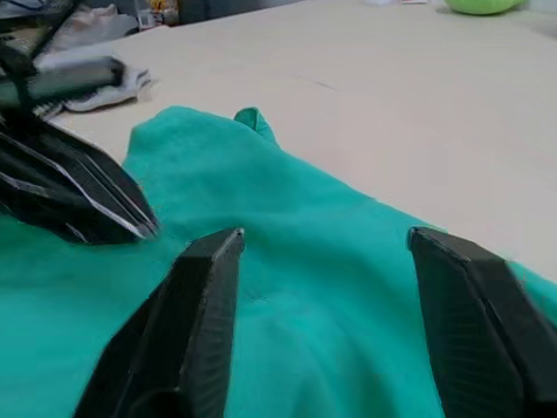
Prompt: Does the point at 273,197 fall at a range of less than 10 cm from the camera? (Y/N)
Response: N.

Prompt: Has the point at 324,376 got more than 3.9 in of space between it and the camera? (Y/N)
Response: Y.

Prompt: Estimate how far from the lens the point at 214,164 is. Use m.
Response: About 0.233 m.

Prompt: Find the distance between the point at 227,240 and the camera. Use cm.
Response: About 9.2 cm.

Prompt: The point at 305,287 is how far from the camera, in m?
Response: About 0.174 m.

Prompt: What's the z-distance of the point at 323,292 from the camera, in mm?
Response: About 169 mm.

